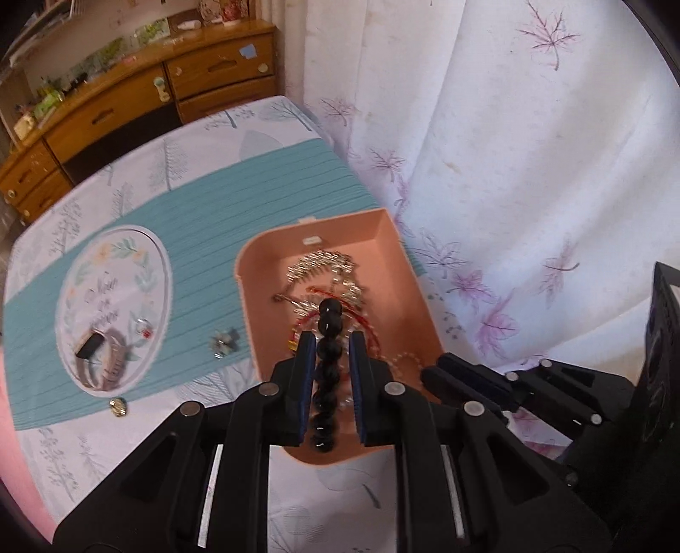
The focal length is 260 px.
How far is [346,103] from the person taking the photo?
0.541 metres

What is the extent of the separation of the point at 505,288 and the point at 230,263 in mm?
376

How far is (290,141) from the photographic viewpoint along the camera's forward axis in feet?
1.071

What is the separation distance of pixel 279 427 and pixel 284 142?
343 mm

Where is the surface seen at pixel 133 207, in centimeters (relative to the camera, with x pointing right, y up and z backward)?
(-26.3, 7.9, -26.2)

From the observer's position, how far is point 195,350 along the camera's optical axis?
0.198m

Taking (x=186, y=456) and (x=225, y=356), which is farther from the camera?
(x=225, y=356)

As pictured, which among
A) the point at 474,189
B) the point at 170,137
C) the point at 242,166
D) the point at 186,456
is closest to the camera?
the point at 186,456

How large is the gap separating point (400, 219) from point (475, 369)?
0.330m

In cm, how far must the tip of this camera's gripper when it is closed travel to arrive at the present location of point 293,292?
10.3

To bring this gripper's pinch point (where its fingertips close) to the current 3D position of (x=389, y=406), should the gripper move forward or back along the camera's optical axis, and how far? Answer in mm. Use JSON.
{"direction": "back", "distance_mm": 58}

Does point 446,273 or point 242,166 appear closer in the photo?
point 242,166

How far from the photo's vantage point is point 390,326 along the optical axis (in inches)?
8.64

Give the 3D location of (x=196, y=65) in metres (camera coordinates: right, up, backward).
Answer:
(-0.407, 0.600, -0.520)

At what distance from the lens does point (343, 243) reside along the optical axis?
24.8 centimetres

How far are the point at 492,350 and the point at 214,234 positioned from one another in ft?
1.323

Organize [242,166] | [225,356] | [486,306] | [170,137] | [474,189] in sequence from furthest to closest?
1. [486,306]
2. [170,137]
3. [242,166]
4. [474,189]
5. [225,356]

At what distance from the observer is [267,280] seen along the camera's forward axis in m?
0.227

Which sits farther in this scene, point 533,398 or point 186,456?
point 533,398

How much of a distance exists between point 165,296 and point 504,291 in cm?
44.7

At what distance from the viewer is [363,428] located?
0.068 meters

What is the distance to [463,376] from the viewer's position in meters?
0.127

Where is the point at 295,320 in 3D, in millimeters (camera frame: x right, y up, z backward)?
(-33, -45, -215)

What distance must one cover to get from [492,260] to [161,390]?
1.430 ft

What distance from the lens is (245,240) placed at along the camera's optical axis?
251mm

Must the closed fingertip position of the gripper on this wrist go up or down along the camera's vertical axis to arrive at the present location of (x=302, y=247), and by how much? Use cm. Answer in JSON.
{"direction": "up", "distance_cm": 5.3}

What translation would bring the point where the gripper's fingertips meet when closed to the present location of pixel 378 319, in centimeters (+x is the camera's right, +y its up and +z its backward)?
(3.9, -1.0, -9.1)
